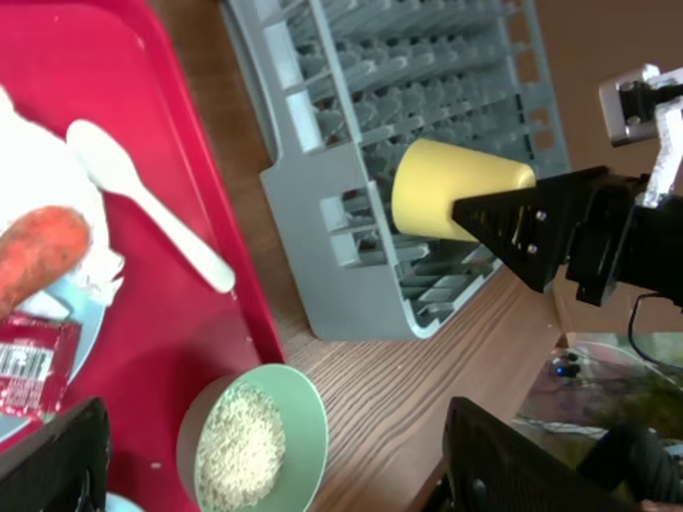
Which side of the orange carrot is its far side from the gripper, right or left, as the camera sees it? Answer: left
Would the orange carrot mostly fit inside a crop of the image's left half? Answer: yes
